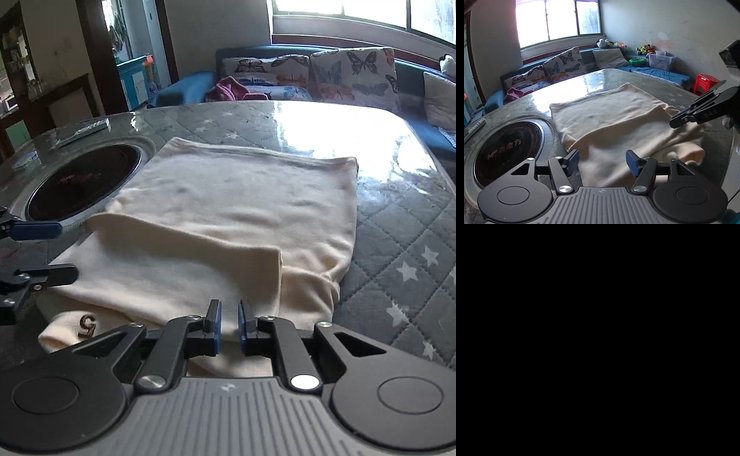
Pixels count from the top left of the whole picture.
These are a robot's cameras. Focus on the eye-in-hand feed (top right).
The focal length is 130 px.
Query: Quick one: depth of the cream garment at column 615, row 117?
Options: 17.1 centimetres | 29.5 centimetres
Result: 29.5 centimetres
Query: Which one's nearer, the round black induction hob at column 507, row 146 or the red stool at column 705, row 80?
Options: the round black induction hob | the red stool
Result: the round black induction hob
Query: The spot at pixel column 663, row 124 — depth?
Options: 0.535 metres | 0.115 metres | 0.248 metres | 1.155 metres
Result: 0.248 metres
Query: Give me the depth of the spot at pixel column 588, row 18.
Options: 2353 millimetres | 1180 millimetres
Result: 2353 millimetres
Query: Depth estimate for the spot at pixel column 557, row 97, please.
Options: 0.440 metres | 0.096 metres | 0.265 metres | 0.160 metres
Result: 0.440 metres
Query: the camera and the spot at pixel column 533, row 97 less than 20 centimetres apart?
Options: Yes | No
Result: No
